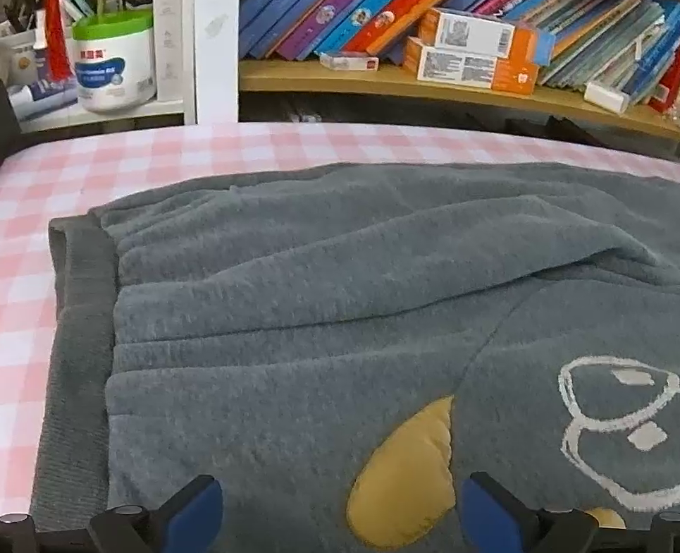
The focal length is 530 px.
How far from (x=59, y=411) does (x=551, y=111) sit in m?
0.573

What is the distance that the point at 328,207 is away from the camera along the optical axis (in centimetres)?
30.8

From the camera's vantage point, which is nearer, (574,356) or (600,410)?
(600,410)

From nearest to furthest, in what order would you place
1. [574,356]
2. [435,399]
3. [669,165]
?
1. [435,399]
2. [574,356]
3. [669,165]

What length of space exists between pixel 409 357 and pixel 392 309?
32mm

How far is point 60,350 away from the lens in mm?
199

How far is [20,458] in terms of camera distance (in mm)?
185

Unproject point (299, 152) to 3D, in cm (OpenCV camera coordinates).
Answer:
(-3.4, -10.5, 43.7)

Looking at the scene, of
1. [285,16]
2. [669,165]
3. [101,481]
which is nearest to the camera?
[101,481]

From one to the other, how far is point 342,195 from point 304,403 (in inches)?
6.05

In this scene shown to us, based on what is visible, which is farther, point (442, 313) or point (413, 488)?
point (442, 313)

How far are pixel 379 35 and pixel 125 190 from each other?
327mm

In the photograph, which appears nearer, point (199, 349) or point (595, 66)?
point (199, 349)

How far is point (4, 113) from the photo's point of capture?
0.419 meters

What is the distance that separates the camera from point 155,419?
186 millimetres

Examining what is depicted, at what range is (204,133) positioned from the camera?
17.89 inches

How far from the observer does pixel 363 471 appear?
182mm

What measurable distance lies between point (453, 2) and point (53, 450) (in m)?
0.568

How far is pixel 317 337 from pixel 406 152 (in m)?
0.270

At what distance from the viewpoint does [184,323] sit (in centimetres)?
22.3

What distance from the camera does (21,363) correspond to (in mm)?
228

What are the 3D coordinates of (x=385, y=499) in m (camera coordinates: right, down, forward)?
(0.016, 0.078, 0.173)

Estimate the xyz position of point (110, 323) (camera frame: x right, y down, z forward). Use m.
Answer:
(-0.103, 0.018, 0.220)
